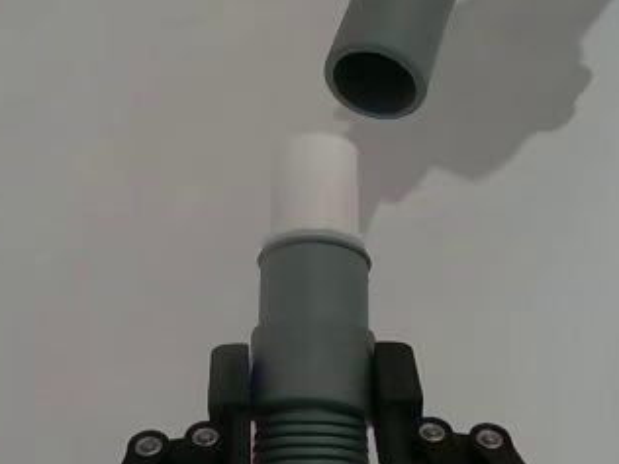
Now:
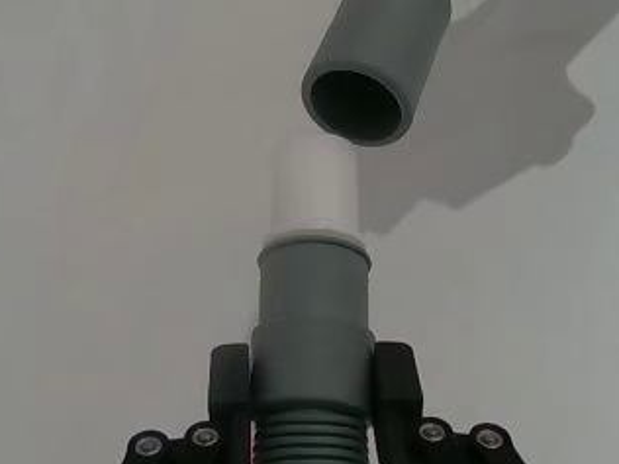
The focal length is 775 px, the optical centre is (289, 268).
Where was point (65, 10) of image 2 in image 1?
[70, 19]
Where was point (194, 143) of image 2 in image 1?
[194, 146]
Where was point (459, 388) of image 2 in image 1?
[444, 377]
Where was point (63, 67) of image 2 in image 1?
[69, 74]
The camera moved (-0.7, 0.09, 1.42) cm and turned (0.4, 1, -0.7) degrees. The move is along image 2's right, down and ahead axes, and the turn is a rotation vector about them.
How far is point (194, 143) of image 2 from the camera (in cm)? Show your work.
In image 1: (194, 146)
Lens distortion: small
With the camera's turn undone = (194, 146) rotated by (-0.4, -1, 0.7) degrees = (182, 150)
Parallax in x = 182 - 194 = -12 px
Pixels from centre = 182 - 289 = -107 px
Depth = (focal length · move right - pixels from centre · move ahead) / parallax = (775 · (-0.7) - (-107) · 1.42) / (-12) = (-542.5 - (-151.94)) / (-12) = -390.56 / (-12) = 32.5 cm
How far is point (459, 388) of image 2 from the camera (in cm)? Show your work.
In image 1: (444, 377)
Lens distortion: small
With the camera's turn undone = (444, 377) rotated by (-0.4, -1, 0.7) degrees = (429, 384)
Parallax in x = 429 - 459 = -30 px
Pixels from centre = 429 - 289 = 140 px
Depth = (focal length · move right - pixels from centre · move ahead) / parallax = (775 · (-0.7) - 140 · 1.42) / (-30) = (-542.5 - 198.8) / (-30) = -741.3 / (-30) = 24.7 cm
